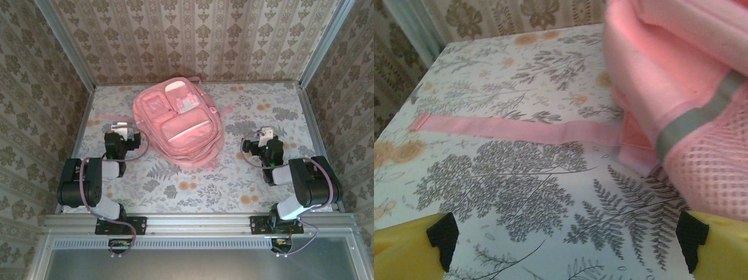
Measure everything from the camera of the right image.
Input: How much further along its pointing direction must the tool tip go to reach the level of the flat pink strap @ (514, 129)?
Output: The forward offset of the flat pink strap @ (514, 129) from the gripper's fingertips along the tool axis is 5.9 inches.
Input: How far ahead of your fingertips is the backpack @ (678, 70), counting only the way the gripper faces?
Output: The axial distance from the jaws to the backpack @ (678, 70) is 2.4 inches.
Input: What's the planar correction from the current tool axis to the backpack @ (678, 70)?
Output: The sideways and vertical offset from the gripper's axis to the backpack @ (678, 70) is 2.4 inches to the right and 2.1 inches up.
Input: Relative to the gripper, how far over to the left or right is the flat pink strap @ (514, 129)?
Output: The left/right gap between the gripper fingers and the flat pink strap @ (514, 129) measures 2.1 inches to the left.
